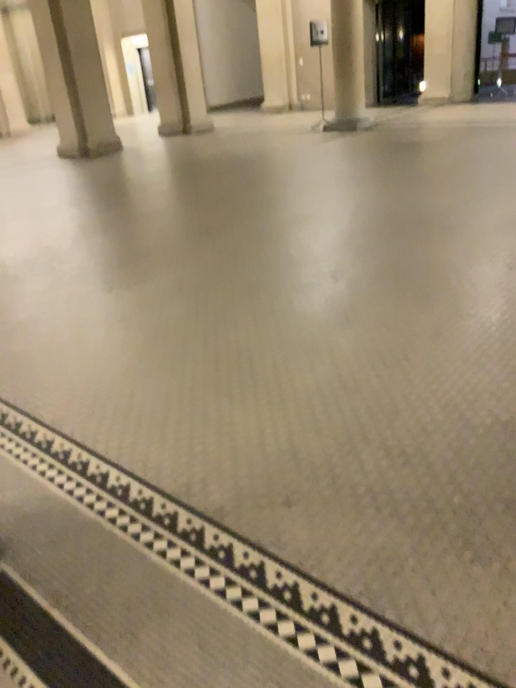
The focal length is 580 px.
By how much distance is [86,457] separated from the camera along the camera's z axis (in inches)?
88.5

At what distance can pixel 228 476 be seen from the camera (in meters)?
2.07

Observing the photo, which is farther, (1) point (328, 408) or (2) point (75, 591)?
(1) point (328, 408)

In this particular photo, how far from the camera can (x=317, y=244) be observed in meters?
4.39

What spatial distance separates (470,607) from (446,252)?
2.89 metres

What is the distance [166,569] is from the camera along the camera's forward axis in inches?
66.7

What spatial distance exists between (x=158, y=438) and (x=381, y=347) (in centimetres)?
118

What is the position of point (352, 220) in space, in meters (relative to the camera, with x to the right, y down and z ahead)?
(0.81, -0.98, 4.88)

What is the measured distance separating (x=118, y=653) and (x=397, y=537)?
0.84 metres

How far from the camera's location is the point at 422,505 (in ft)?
6.03

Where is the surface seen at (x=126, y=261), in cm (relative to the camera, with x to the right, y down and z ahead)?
(-103, -60, 453)

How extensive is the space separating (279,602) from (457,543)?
1.82 feet

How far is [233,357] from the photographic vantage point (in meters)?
2.90

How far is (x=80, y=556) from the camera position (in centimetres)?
177

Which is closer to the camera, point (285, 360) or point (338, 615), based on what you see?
point (338, 615)

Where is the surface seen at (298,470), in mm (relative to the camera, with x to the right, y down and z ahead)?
(148, 477, 2057)

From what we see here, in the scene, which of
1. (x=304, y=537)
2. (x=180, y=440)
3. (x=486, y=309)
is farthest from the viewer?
(x=486, y=309)

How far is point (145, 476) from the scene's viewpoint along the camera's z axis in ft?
6.93

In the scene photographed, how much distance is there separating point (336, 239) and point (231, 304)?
4.38ft

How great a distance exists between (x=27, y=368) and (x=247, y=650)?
2069 millimetres

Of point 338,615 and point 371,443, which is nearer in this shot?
point 338,615

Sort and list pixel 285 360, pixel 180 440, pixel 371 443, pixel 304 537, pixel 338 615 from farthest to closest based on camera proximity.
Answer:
pixel 285 360 > pixel 180 440 > pixel 371 443 > pixel 304 537 > pixel 338 615

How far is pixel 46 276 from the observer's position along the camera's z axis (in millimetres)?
4406
